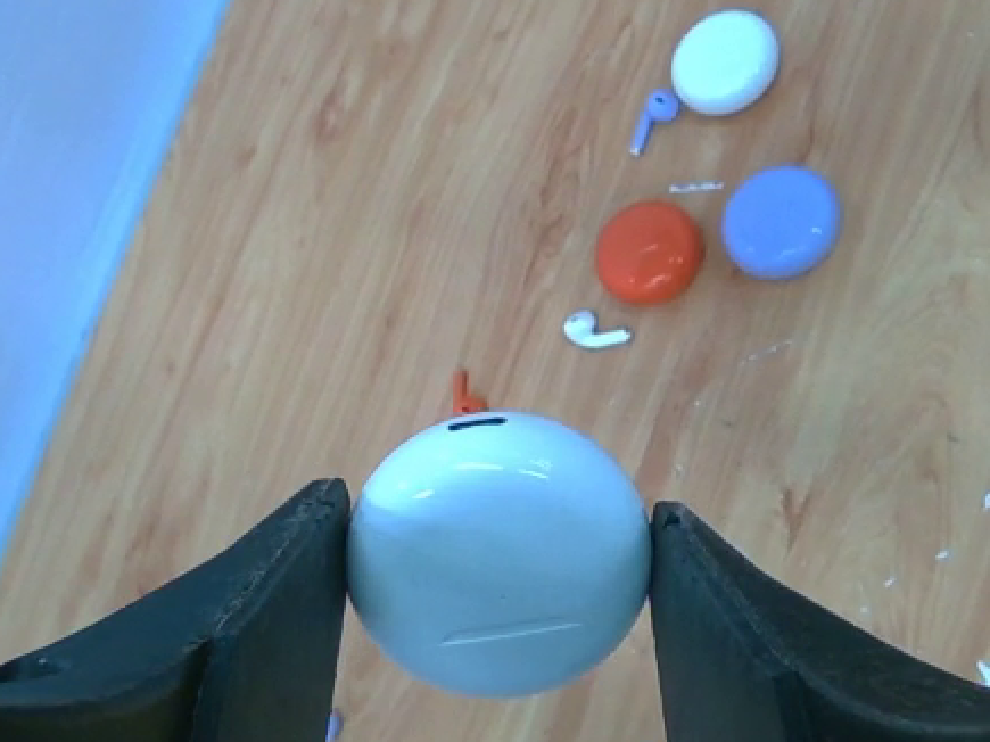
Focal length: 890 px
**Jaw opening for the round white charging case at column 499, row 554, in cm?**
4.7 centimetres

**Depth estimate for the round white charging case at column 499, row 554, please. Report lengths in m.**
0.130 metres

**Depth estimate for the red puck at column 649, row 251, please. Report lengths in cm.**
39.9 centimetres

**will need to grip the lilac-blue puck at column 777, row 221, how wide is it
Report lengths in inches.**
1.9 inches

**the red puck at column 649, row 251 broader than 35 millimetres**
Yes

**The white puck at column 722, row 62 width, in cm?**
4.8 centimetres

